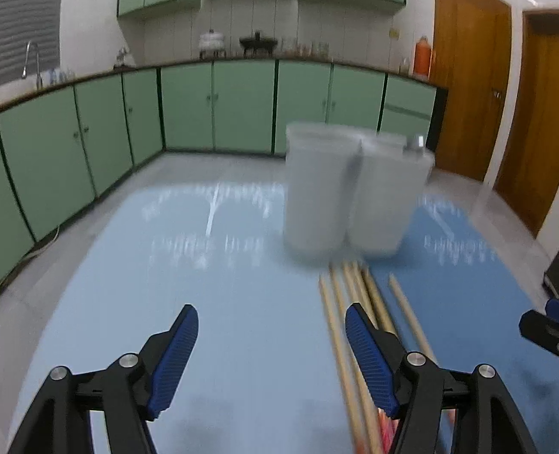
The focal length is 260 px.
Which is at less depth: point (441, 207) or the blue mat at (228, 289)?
The blue mat at (228, 289)
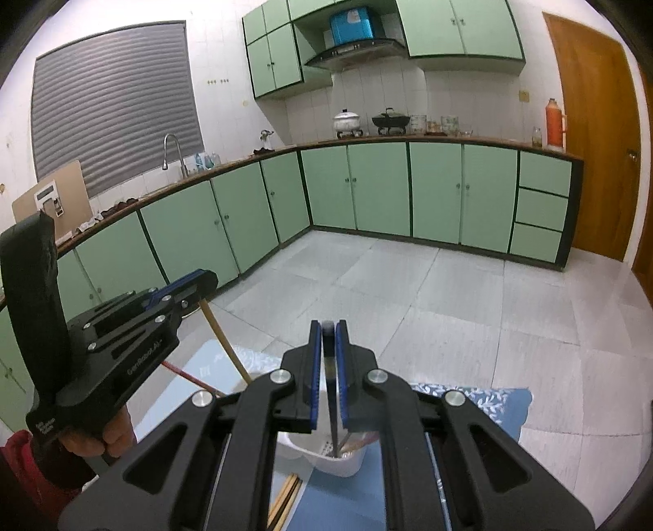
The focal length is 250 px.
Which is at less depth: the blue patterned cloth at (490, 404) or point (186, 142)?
The blue patterned cloth at (490, 404)
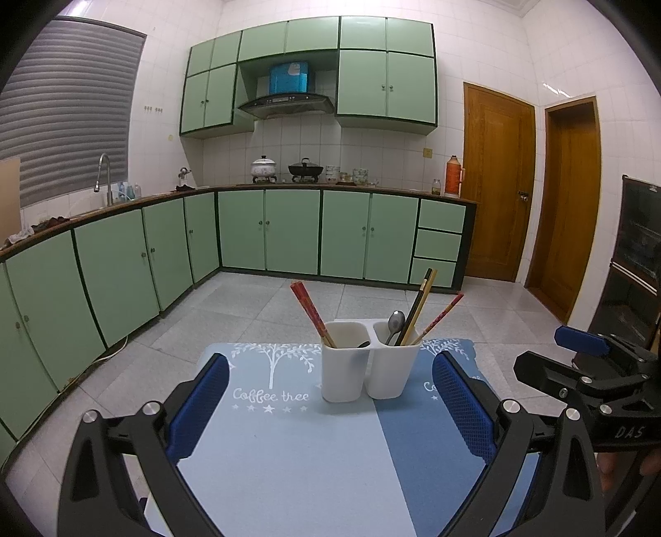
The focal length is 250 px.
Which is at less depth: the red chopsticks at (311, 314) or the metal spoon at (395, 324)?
The red chopsticks
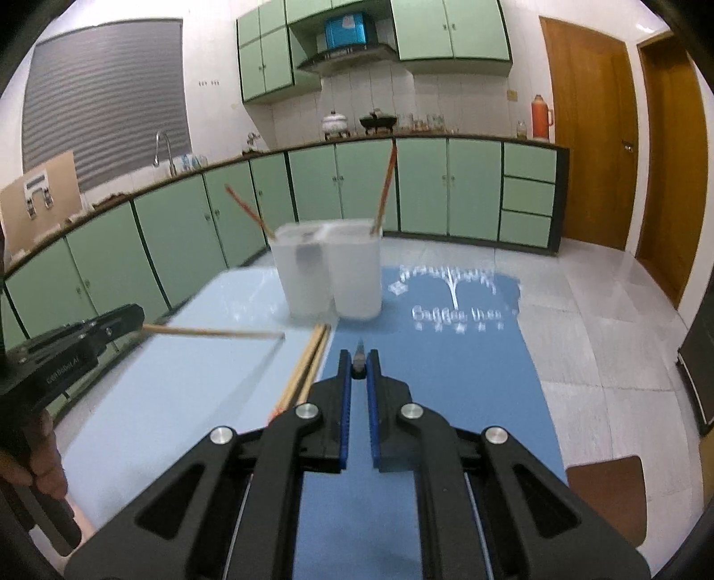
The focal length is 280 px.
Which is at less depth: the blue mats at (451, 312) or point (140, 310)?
Point (140, 310)
